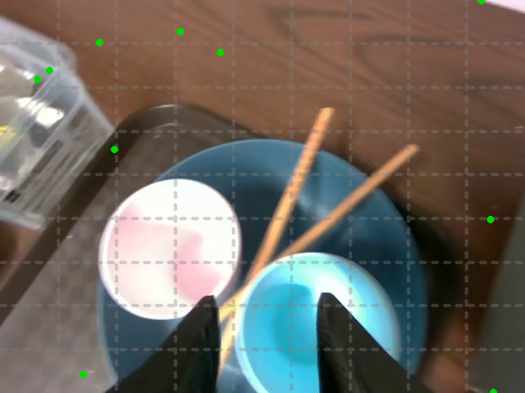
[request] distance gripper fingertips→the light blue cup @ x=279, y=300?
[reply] 15.5cm
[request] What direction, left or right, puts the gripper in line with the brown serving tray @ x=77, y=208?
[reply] left
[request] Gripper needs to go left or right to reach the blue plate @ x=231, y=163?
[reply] left
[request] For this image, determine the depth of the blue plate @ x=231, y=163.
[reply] 26.5cm
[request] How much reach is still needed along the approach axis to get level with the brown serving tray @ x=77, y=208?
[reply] 19.5cm
